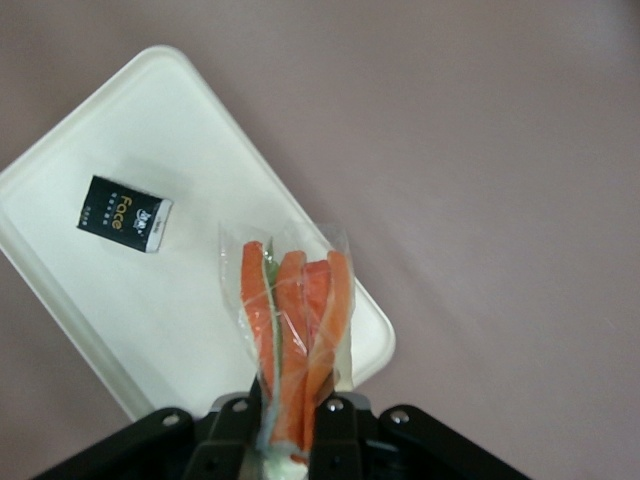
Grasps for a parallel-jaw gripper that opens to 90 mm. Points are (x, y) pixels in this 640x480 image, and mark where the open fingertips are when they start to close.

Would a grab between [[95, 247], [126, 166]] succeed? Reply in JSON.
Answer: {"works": true}

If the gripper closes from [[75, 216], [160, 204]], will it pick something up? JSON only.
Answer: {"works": false, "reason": "finger_hits_object"}

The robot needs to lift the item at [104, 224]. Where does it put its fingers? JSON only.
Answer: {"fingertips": [[119, 250], [142, 178]]}

